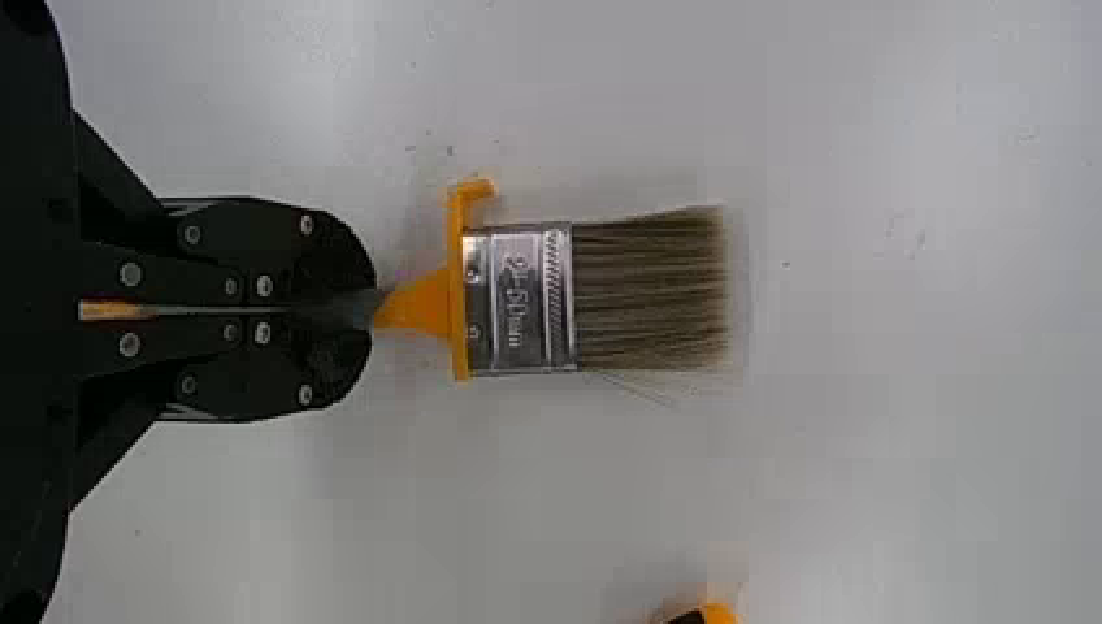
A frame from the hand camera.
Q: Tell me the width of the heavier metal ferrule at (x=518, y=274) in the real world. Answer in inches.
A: 1.3 inches
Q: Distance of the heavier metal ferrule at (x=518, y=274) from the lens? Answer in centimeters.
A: 18.0 centimeters
